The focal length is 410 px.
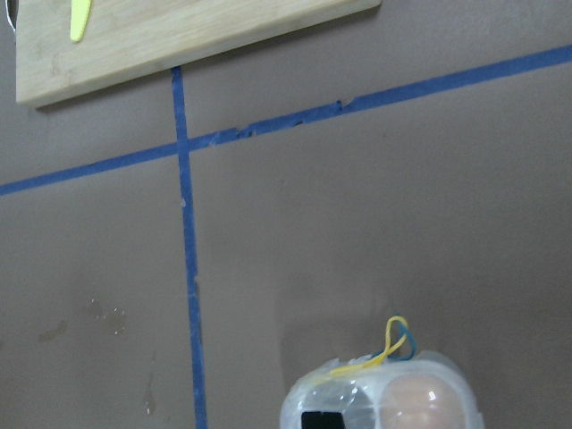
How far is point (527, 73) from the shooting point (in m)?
0.244

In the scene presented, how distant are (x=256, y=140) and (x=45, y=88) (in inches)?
8.30

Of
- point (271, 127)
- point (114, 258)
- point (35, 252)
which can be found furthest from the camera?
point (35, 252)

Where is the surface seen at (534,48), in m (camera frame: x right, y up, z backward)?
(0.146, 0.097, -0.243)

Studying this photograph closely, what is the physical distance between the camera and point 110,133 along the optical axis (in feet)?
1.161

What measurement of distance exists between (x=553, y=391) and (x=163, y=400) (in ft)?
0.863

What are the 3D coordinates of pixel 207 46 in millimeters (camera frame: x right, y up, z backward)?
(-60, 126, -311)

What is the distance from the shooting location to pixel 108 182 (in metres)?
0.351

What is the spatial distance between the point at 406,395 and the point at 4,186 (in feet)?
1.311

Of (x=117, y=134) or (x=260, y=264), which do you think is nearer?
(x=260, y=264)

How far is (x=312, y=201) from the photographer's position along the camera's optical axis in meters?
0.286

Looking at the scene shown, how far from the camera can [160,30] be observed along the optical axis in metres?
0.324

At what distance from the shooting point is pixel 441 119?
0.259 meters

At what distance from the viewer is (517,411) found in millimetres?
234

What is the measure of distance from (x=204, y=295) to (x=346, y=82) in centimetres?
18.5

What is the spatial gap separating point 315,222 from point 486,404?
14.9 cm

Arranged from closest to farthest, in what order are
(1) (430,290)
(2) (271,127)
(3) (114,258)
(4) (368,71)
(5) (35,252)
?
1. (1) (430,290)
2. (4) (368,71)
3. (2) (271,127)
4. (3) (114,258)
5. (5) (35,252)

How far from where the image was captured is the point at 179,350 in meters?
0.315

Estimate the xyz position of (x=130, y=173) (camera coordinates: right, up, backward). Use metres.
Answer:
(-0.130, 0.033, -0.343)

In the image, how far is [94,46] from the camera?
0.348 m

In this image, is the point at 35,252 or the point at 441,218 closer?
the point at 441,218

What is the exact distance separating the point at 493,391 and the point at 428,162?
14.1 centimetres
